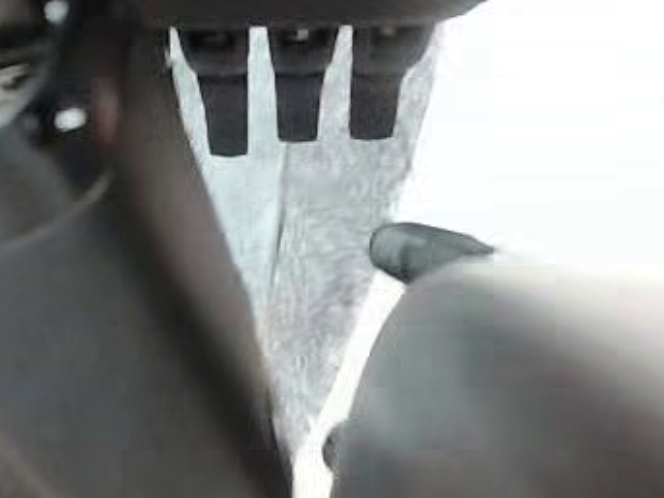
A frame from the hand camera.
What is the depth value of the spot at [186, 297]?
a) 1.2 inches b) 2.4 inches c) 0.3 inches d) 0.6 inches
b) 2.4 inches
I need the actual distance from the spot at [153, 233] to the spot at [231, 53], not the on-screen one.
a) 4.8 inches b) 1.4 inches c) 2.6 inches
c) 2.6 inches
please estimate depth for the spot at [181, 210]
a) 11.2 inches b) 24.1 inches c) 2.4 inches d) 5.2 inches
c) 2.4 inches
